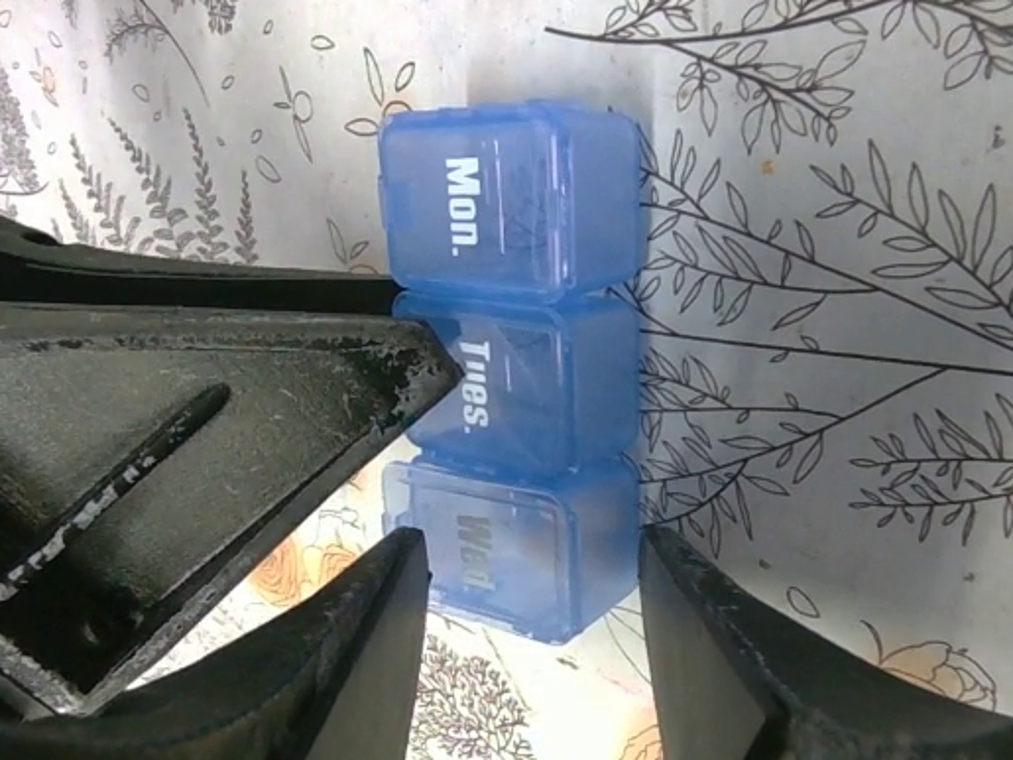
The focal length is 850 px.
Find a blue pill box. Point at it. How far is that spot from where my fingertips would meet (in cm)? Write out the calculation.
Where the fingertips would meet: pixel (532, 548), depth: about 14.9 cm
Blue pill box: pixel (508, 178), depth: about 12.4 cm
Forward = object depth - fingertip depth = 12.4 - 14.9 = -2.5 cm
Right of the fingertips: about -0.3 cm
Down from the fingertips: about -5.7 cm
Total distance = sqrt(forward^2 + right^2 + down^2) = sqrt((-2.5)^2 + (-0.3)^2 + (-5.7)^2) = 6.2 cm
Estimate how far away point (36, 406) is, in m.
0.128
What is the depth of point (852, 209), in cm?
11.5
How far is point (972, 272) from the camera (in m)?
0.108
